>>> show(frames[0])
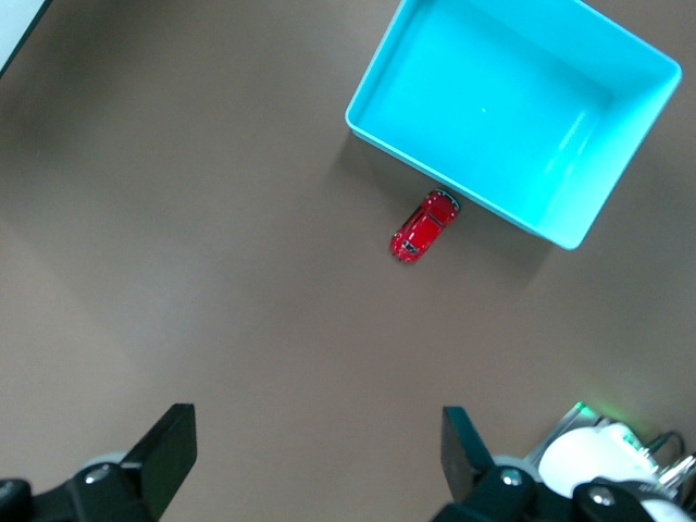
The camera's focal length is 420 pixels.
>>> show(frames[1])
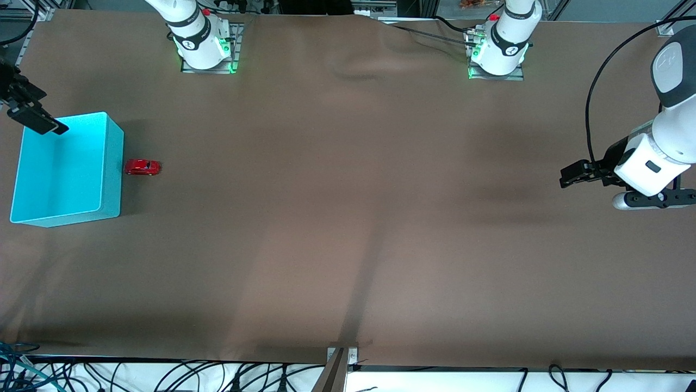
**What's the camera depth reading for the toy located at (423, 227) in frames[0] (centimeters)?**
53.9 cm

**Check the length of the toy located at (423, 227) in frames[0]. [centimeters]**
10.6 cm

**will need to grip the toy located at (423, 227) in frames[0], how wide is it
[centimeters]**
4.3 cm

